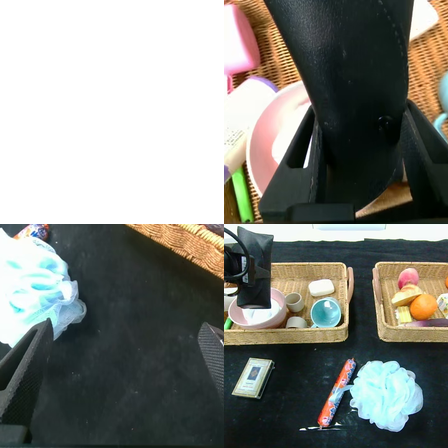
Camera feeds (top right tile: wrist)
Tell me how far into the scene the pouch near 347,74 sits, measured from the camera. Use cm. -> Approximately 8 centimeters.
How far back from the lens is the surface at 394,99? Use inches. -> The camera is 4 inches from the surface at 394,99.
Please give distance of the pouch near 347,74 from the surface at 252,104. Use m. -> Around 0.15 meters, point to point.
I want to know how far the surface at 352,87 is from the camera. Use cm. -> I'd estimate 9 centimeters.
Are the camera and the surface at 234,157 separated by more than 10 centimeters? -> yep
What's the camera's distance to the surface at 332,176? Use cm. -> Somewhere near 12 centimeters.
